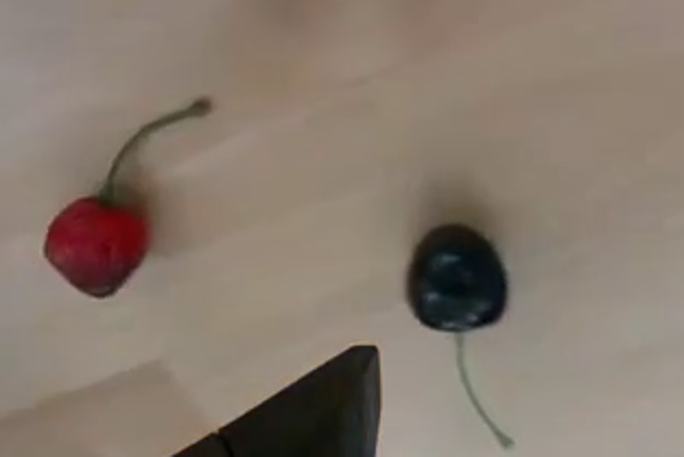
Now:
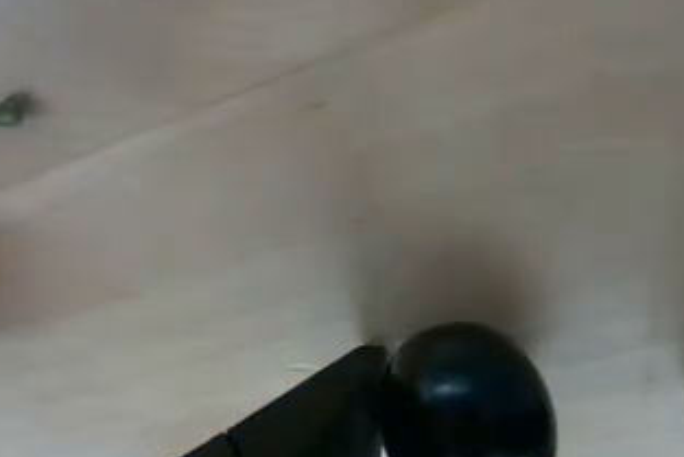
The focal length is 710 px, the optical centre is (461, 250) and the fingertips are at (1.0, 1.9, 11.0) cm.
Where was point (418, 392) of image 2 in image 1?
[428, 264]
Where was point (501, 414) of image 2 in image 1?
[472, 269]
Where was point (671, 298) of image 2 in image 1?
[566, 210]
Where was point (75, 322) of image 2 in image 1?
[218, 241]
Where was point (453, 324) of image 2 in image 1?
[448, 229]
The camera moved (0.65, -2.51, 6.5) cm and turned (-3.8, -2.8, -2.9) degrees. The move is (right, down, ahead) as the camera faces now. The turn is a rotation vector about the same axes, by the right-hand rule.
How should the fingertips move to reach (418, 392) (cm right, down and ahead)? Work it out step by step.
Same point in image 1: (428, 264)
Lens distortion: small
Corrected for the turn = (428, 264) rotated by (3.8, 2.8, 2.9) degrees = (463, 216)
Parallax in y = 216 - 392 = -176 px
Pixels from centre = 216 - 250 = -34 px
Depth = (focal length * move down - pixels from centre * move ahead) / parallax = (710 * (-2.51) - (-34) * 6.5) / (-176) = (-1782.1 - (-221)) / (-176) = -1561.1 / (-176) = 8.9 cm
Right of the camera = (x - centre x) * depth / focal length = (418 - 461) * 8.9 / 710 = -0.5 cm
Down from the camera = (y - centre y) * depth / focal length = (392 - 250) * 8.9 / 710 = 1.8 cm
From the fingertips = (right, down, depth) - fingertips = (-0.5, 1.8, 8.9) - (1.0, 1.9, 11.0) = (-1.5, -0.1, -2.1) cm
If I closed now, would that point be between the fingertips? yes
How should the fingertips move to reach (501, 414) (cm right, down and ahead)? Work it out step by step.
Same point in image 1: (472, 269)
Lens distortion: small
Corrected for the turn = (472, 269) rotated by (3.8, 2.8, 2.9) degrees = (507, 223)
Parallax in y = 223 - 414 = -191 px
Pixels from centre = 223 - 250 = -27 px
Depth = (focal length * move down - pixels from centre * move ahead) / parallax = (710 * (-2.51) - (-27) * 6.5) / (-191) = (-1782.1 - (-175.5)) / (-191) = -1606.6 / (-191) = 8.4 cm
Right of the camera = (x - centre x) * depth / focal length = (501 - 461) * 8.4 / 710 = 0.5 cm
Down from the camera = (y - centre y) * depth / focal length = (414 - 250) * 8.4 / 710 = 1.9 cm
From the fingertips = (right, down, depth) - fingertips = (0.5, 1.9, 8.4) - (1.0, 1.9, 11.0) = (-0.5, 0.0, -2.6) cm
If I closed now, would that point be between the fingertips? yes
